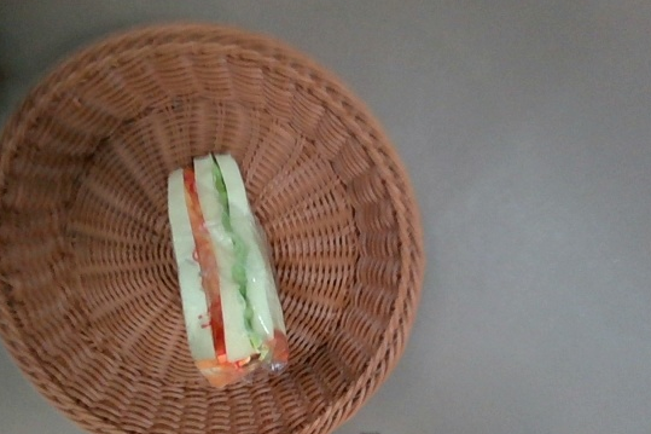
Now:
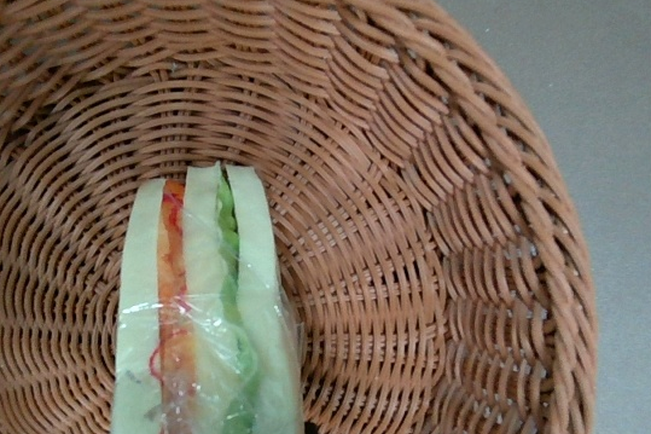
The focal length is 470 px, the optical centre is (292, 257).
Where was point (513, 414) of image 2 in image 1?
[390, 261]
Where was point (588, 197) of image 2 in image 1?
[422, 143]
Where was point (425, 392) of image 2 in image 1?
[350, 265]
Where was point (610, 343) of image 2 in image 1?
[450, 224]
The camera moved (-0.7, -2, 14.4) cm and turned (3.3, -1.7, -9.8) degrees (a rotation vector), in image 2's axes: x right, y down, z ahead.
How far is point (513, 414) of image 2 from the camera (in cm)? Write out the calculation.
Match in image 1: (390, 261)
Lens distortion: small
Without the rotation = (390, 261) rotated by (-3.3, 1.7, 9.8) degrees = (400, 306)
Disparity in x = 400 - 513 = -113 px
Pixels from centre = 400 - 292 = 108 px
Depth = (focal length × move right - pixels from centre × move ahead) / disparity = (470 × (-0.7) - 108 × 14.4) / (-113) = (-329 - 1555.2) / (-113) = -1884.2 / (-113) = 16.7 cm
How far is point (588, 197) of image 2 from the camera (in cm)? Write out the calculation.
Match in image 1: (422, 143)
Lens distortion: small
Without the rotation = (422, 143) rotated by (-3.3, 1.7, 9.8) degrees = (451, 195)
Disparity in x = 451 - 588 = -137 px
Pixels from centre = 451 - 292 = 159 px
Depth = (focal length × move right - pixels from centre × move ahead) / disparity = (470 × (-0.7) - 159 × 14.4) / (-137) = (-329 - 2289.6) / (-137) = -2618.6 / (-137) = 19.1 cm
